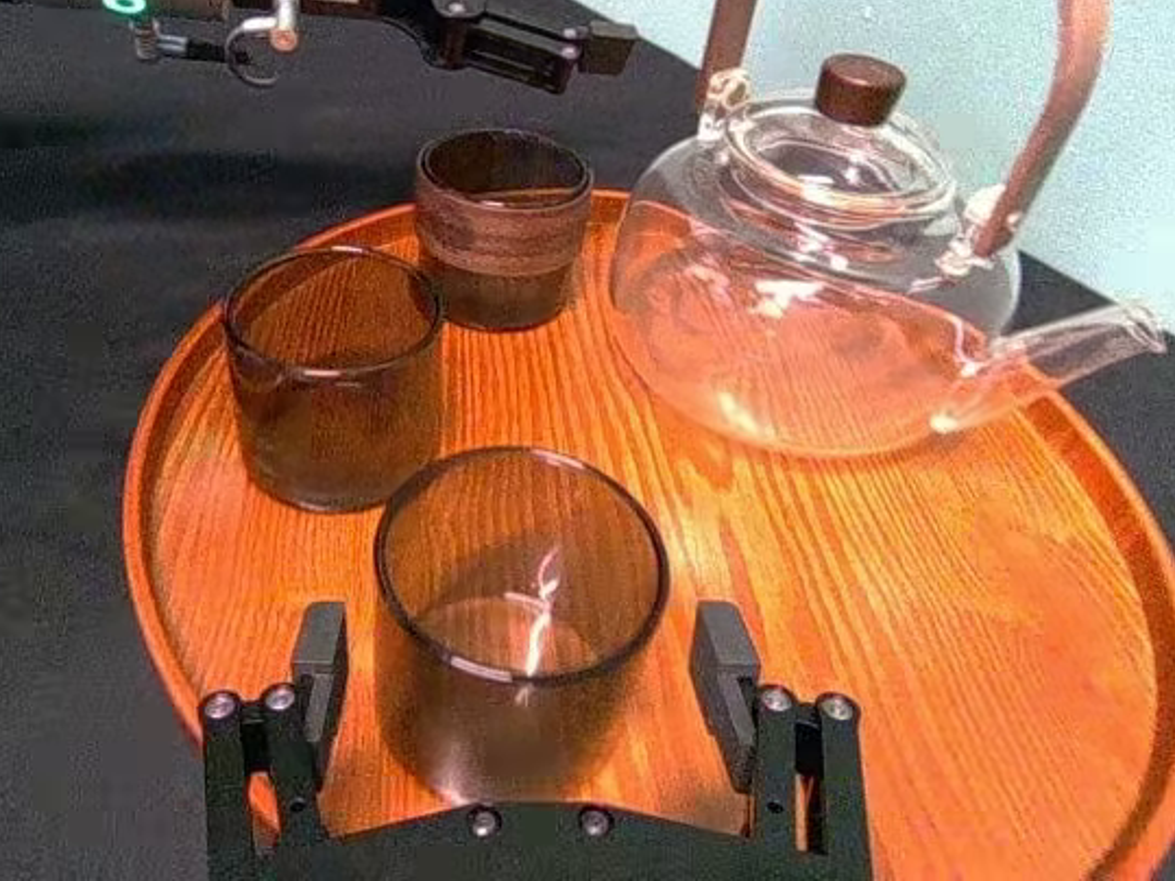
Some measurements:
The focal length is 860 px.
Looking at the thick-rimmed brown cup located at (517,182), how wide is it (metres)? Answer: 0.066
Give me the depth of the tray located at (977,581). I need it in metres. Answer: 0.268
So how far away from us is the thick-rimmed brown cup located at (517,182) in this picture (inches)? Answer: 14.8
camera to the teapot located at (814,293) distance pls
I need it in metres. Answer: 0.273
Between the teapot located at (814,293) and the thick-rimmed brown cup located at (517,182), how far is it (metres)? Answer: 0.149
